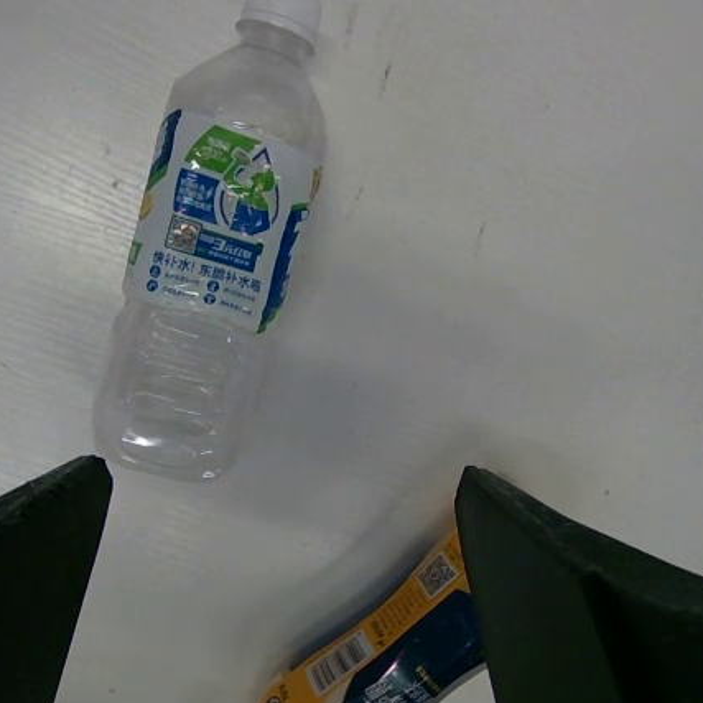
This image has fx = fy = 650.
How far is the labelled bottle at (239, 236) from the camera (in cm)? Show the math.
Physical span: about 6.1 cm
Edge pixels: (140, 211), (297, 251)
Span in the image = sqrt((297 - 140)^2 + (251 - 211)^2) = 162 px
Depth = focal length * physical span / span in the image = 650 * 6.1 / 162 = 24.5 cm
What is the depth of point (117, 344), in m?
0.253
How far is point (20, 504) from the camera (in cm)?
11.0
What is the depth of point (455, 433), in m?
0.337
